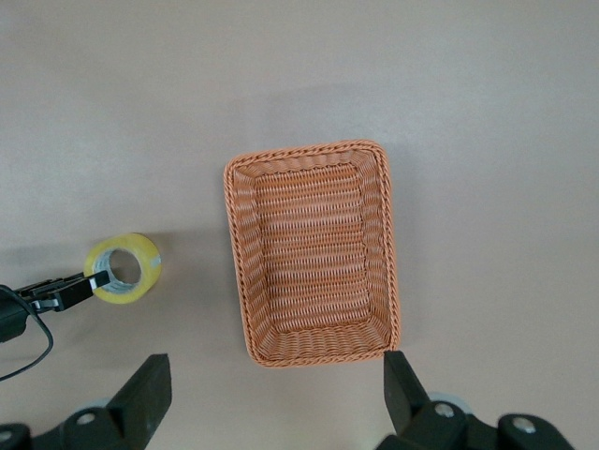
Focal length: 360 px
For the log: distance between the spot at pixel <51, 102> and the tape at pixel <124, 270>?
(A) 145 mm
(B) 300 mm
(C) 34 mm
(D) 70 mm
(B) 300 mm
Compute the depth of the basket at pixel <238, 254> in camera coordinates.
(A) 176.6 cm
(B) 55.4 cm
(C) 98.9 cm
(B) 55.4 cm
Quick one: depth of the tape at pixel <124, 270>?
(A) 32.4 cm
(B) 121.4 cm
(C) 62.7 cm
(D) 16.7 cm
(C) 62.7 cm
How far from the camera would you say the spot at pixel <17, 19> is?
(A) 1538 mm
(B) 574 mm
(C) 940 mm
(B) 574 mm
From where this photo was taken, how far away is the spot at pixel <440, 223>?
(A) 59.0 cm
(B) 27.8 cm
(A) 59.0 cm
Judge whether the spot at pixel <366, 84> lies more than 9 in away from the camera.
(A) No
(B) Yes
(B) Yes
